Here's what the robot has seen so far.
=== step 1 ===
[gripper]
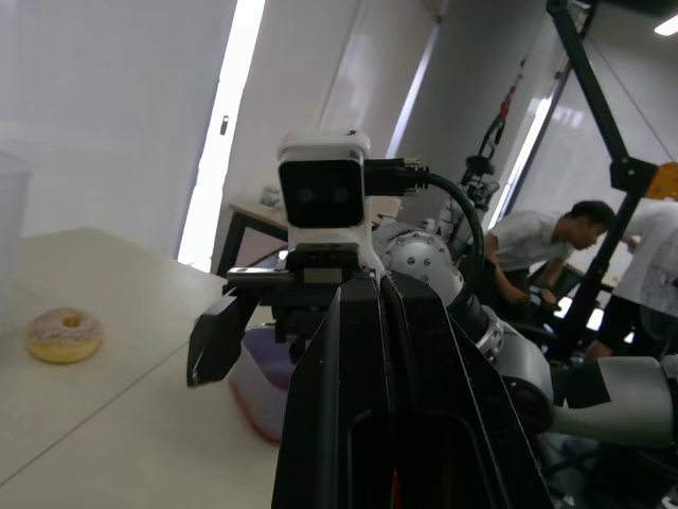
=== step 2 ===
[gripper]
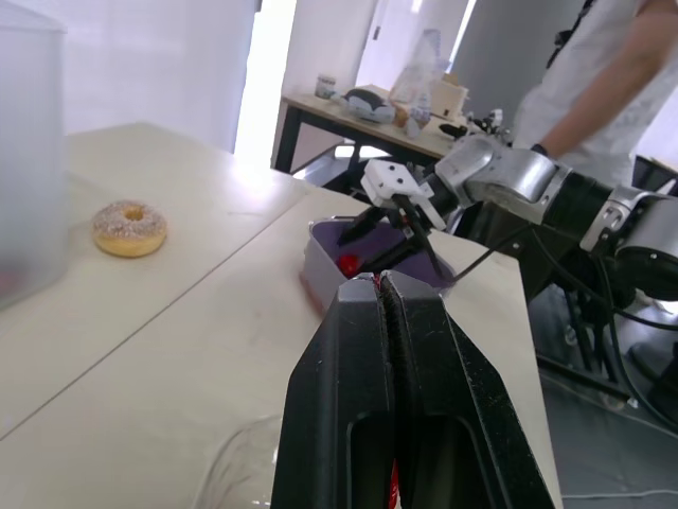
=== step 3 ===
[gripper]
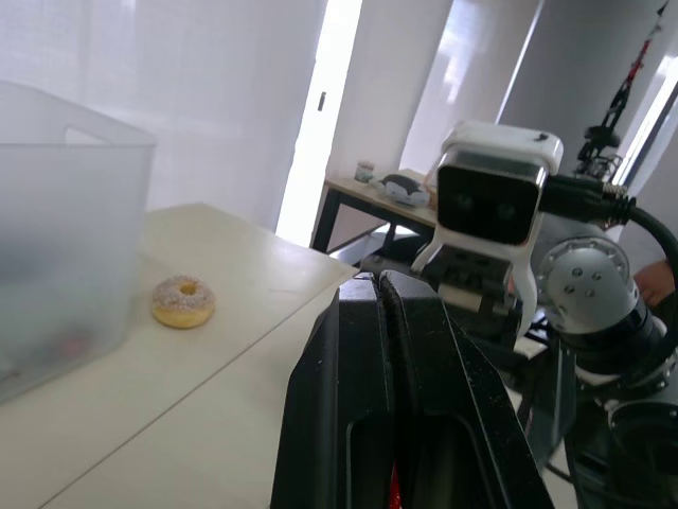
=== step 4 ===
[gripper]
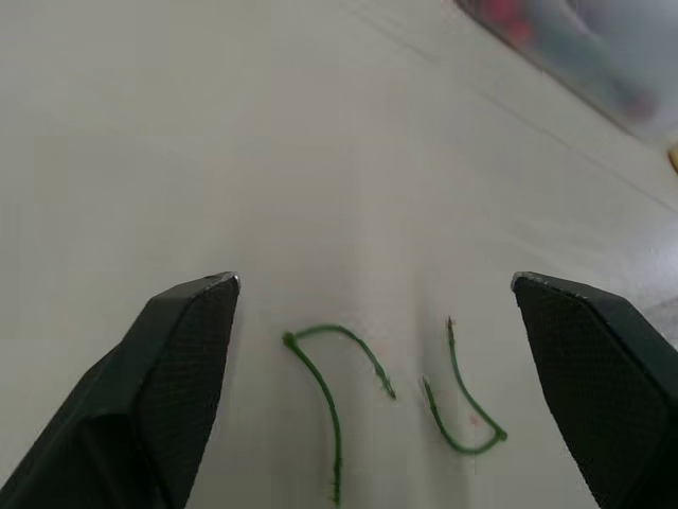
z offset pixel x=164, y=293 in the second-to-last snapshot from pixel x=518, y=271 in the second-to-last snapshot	305 millimetres
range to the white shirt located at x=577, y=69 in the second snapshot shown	921 millimetres
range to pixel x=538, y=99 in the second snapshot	990 millimetres
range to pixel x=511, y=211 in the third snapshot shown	174 millimetres
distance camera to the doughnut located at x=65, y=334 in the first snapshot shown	463 millimetres
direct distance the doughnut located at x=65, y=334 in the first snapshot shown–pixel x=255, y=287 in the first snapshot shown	376 millimetres
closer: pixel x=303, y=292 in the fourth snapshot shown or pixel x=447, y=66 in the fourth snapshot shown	pixel x=303, y=292 in the fourth snapshot shown
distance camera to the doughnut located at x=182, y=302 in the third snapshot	491 millimetres
